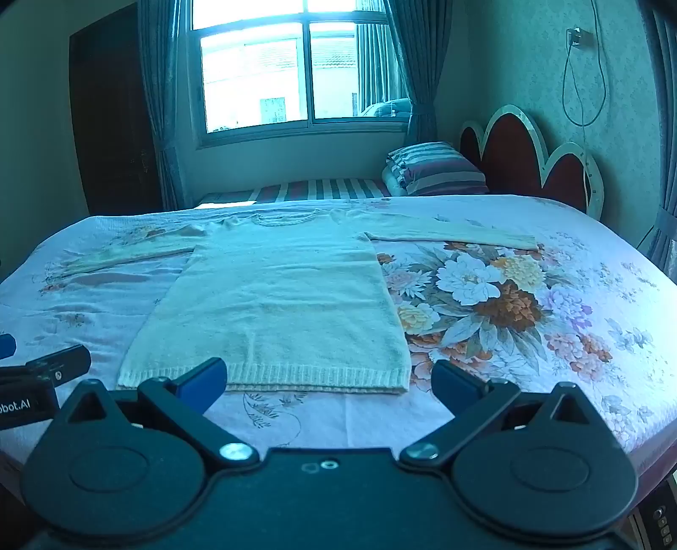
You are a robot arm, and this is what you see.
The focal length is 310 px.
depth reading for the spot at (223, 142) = 6.9 feet.
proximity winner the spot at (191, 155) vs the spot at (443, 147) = The spot at (443, 147).
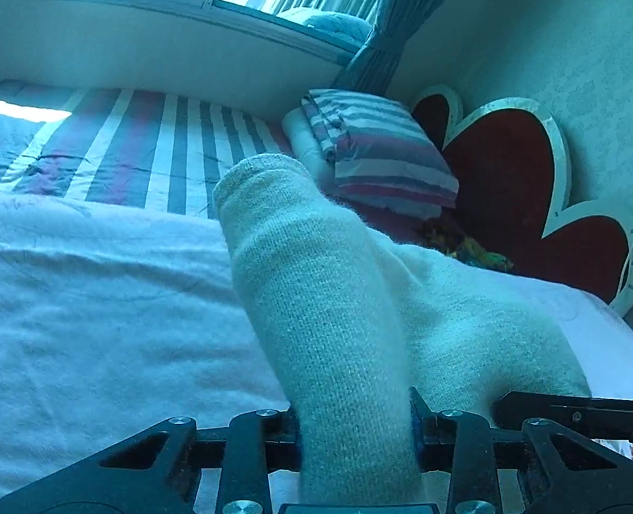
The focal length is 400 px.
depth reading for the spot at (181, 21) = 4.7 feet.
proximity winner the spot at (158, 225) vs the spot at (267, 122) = The spot at (158, 225).
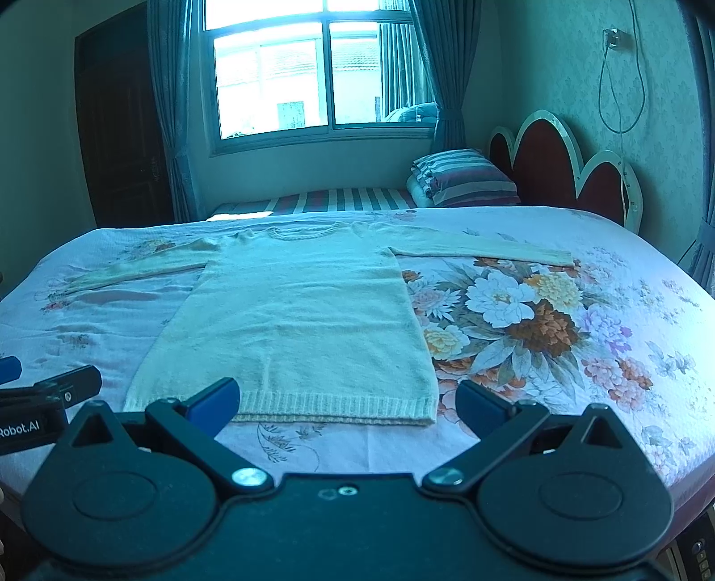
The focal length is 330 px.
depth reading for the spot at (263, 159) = 7.0 feet.
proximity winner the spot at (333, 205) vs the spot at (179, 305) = The spot at (179, 305).
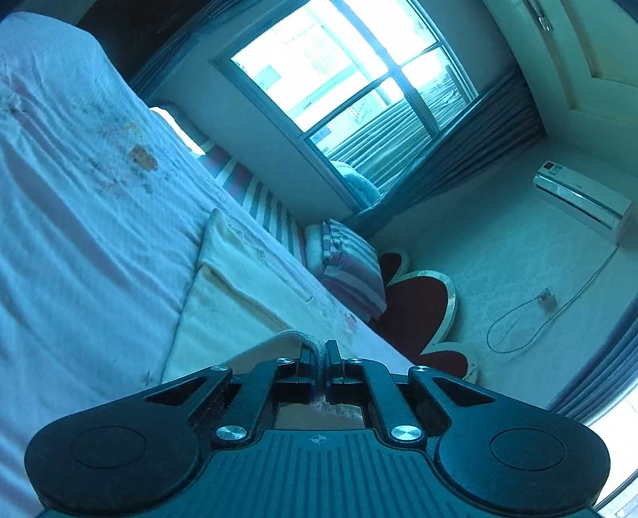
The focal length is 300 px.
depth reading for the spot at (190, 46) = 4.3 feet.
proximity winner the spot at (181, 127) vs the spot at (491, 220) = The spot at (181, 127).
